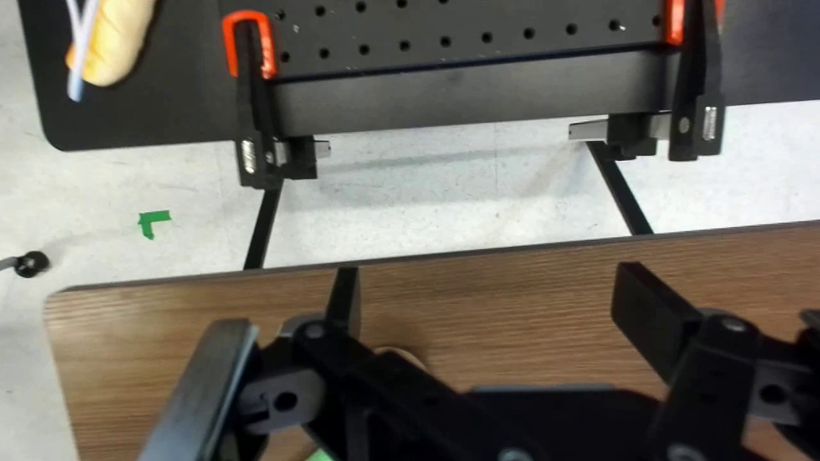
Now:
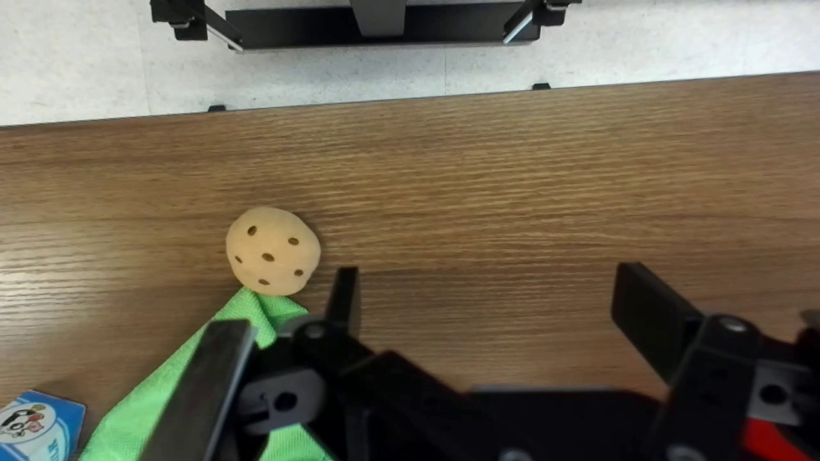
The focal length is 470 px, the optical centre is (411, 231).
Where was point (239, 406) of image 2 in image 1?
on the gripper
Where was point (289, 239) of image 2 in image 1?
hidden
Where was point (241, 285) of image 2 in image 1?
hidden
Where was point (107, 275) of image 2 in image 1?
hidden
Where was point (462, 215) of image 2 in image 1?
[554, 345]
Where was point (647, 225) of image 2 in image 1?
hidden
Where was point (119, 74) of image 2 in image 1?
hidden
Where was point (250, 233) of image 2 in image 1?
hidden
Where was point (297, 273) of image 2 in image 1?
hidden
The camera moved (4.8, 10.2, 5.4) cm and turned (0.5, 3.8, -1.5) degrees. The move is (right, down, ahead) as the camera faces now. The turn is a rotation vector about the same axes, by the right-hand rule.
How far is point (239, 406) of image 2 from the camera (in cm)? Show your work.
In image 1: it moves with the camera, so can't triangulate
Depth ≈ 9.5 cm
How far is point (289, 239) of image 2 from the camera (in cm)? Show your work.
In image 1: hidden, so can't triangulate
Depth ≈ 28.9 cm
